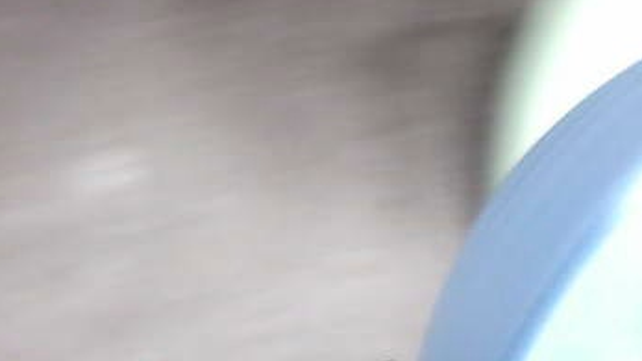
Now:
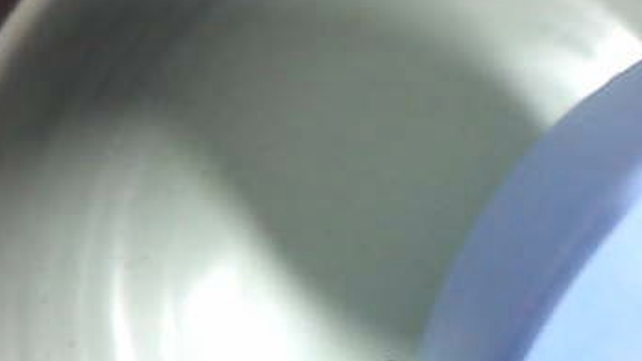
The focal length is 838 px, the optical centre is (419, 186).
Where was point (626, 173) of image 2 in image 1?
moved
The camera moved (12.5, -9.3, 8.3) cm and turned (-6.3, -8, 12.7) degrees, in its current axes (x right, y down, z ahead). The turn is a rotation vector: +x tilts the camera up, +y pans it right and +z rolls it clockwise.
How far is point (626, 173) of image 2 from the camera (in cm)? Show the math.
Match in image 1: it moved, so can't triangulate
Estimated depth ≈ 7.6 cm
